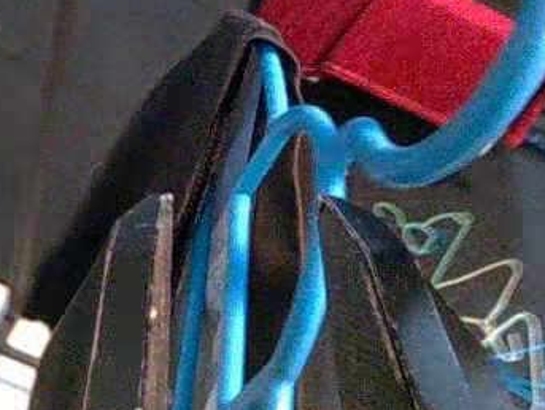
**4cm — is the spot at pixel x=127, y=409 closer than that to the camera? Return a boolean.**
false

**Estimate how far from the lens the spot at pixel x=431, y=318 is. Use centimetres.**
8.3cm

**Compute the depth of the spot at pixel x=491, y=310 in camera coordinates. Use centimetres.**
131.0cm

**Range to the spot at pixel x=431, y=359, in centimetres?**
7.7cm

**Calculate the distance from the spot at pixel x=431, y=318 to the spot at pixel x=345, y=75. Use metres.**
1.188m

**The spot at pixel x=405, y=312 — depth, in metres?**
0.083m

